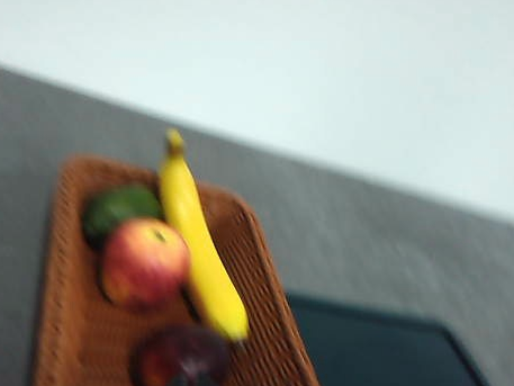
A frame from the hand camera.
To fit around the red-yellow apple at [146, 259], the fingers should spread seven centimetres.
